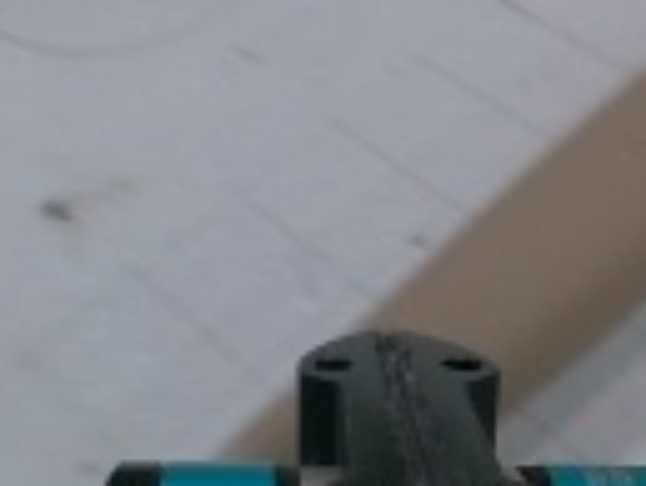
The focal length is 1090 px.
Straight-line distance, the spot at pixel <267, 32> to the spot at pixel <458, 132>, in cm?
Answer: It comes to 3.8 cm.
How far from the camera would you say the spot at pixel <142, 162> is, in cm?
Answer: 16.6 cm.
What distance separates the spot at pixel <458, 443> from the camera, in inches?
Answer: About 3.2 in.
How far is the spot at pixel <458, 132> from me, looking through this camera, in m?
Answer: I'd say 0.167 m.
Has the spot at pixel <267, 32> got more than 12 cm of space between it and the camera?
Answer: yes
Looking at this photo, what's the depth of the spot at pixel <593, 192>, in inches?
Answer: 5.8 in.
